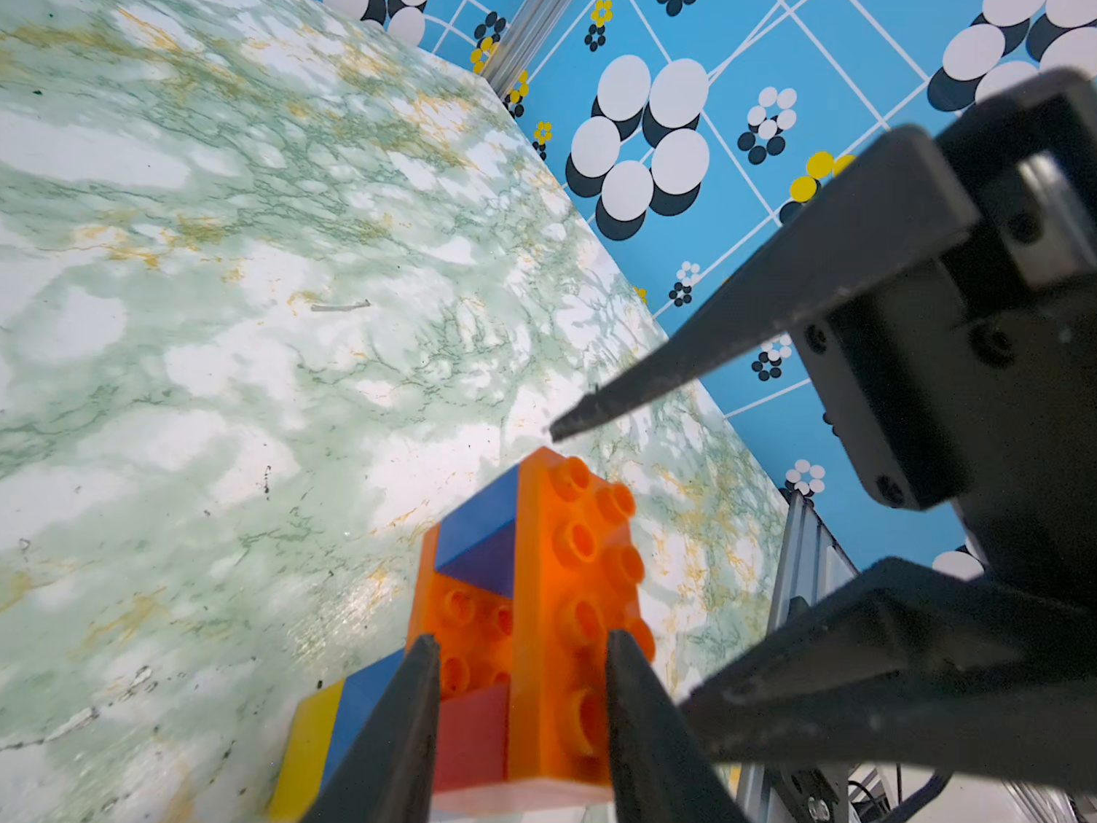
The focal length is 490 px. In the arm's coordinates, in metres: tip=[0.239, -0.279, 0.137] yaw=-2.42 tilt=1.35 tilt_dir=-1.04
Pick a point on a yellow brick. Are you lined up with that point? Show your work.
Yellow brick: at (311, 730)
Where the gripper would land if lowered vertically: (511, 658)
Offset right in the picture ≈ 0.002 m
Offset up in the picture ≈ 0.008 m (measured parallel to the ground, though from here the point appears below the landing spot)
Picture right, in the arm's axes = (cos(yaw), sin(yaw)) = (cos(-2.42), sin(-2.42)) = (-0.751, -0.661)
Picture up, in the arm's axes = (-sin(yaw), cos(yaw)) = (0.661, -0.751)
Move = offset right × picture right + offset up × picture up = 0.002 × (-0.751, -0.661) + 0.008 × (0.661, -0.751) = (0.004, -0.007) m
New position = tip + move = (0.239, -0.279) + (0.004, -0.007) = (0.243, -0.286) m
Length of the move = √(0.004² + (-0.007)²) = 0.008 m
Lined up (within 0.02 m)? 0.008 < 0.02, so yes
